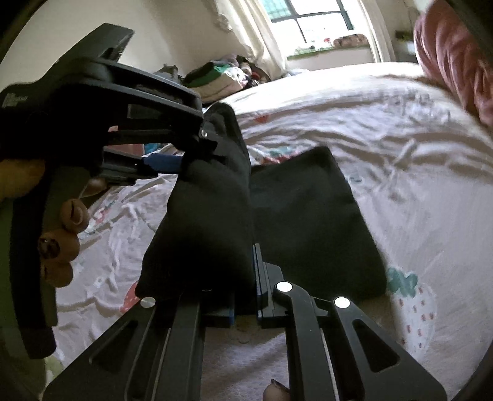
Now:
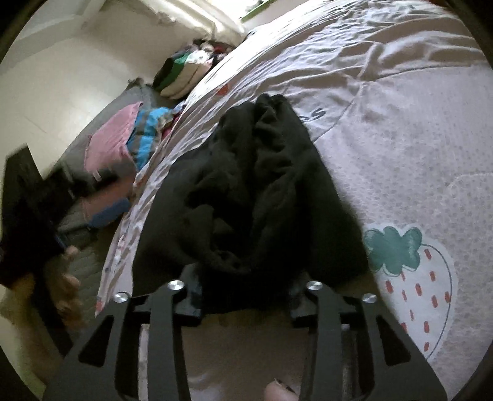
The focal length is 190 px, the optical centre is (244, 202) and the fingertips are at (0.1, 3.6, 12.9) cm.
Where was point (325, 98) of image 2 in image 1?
[363, 169]
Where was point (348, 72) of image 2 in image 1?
[386, 156]
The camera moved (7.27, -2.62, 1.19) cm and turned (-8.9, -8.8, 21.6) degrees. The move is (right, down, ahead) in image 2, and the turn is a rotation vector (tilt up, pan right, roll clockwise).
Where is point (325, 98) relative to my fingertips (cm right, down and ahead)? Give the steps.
Match in image 1: (363, 169)
Lens distortion: too large to triangulate
Depth ≈ 17.0 cm
Right of the camera ≈ 8.8 cm
Down from the camera ≈ -11.3 cm
From the fingertips = (right, down, depth) − fingertips = (8.8, -11.3, 17.0) − (0.1, 3.6, 12.9) = (8.7, -14.9, 4.1) cm
Between the fingers? no
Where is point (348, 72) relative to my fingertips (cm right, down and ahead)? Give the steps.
Match in image 1: (386, 156)
Lens distortion: too large to triangulate
Depth ≈ 15.1 cm
Right of the camera ≈ 11.7 cm
Down from the camera ≈ -14.6 cm
From the fingertips = (right, down, depth) − fingertips = (11.7, -14.6, 15.1) − (0.1, 3.6, 12.9) = (11.6, -18.2, 2.2) cm
Between the fingers? no
